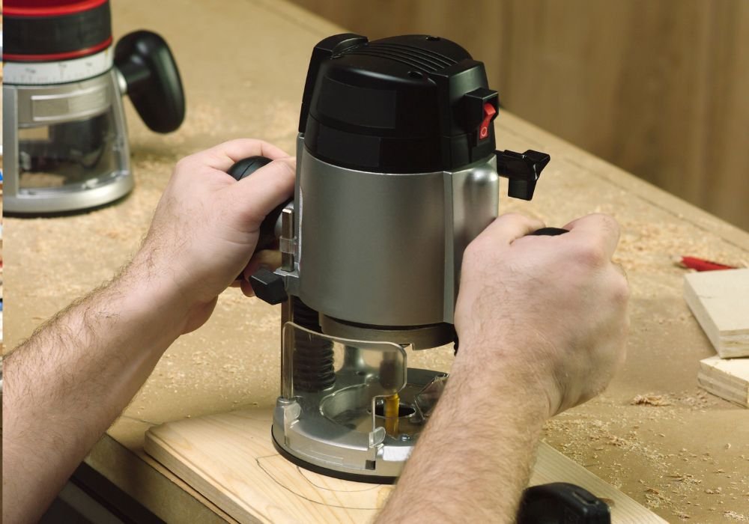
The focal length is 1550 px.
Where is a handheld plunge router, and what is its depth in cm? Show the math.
Pixel: (377, 241)
Edges: (332, 474), (419, 37)
Size in pixels = sqrt((419 - 332)^2 + (474 - 37)^2) = 446 px
Actual size ≈ 27.1 cm
Distance = focal length * actual size / size in pixels = 1550 * 27.1 / 446 = 94.2 cm
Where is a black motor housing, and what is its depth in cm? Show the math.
Pixel: (396, 104)
Edges: (303, 96), (495, 113)
Size in pixels = sqrt((495 - 303)^2 + (113 - 96)^2) = 193 px
Actual size ≈ 11.4 cm
Distance = focal length * actual size / size in pixels = 1550 * 11.4 / 193 = 91.6 cm
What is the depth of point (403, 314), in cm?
94.3
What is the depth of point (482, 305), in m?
0.93
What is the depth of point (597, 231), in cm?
93.2
